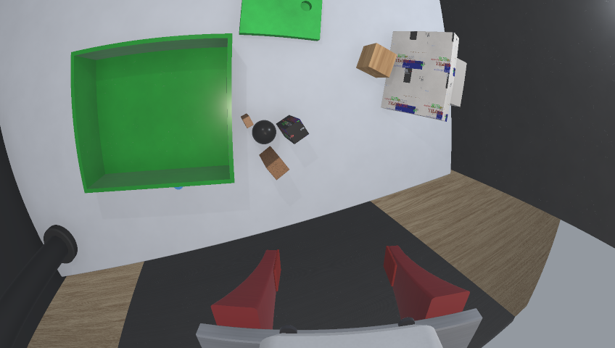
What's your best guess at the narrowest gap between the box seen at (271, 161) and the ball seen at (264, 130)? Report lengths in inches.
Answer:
0.4 in.
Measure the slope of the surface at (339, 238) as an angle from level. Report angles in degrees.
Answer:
90 deg.
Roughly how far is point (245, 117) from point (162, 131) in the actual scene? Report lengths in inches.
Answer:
6.1 in.
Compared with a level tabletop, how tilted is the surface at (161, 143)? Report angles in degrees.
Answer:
0 deg.
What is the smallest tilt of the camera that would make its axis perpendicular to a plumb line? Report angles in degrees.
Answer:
65 deg.
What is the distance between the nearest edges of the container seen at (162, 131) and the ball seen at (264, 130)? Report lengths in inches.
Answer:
1.4 in.
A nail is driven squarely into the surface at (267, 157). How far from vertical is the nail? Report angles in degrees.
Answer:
90 deg.
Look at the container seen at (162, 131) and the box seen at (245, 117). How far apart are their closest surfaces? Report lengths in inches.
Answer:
0.7 in.
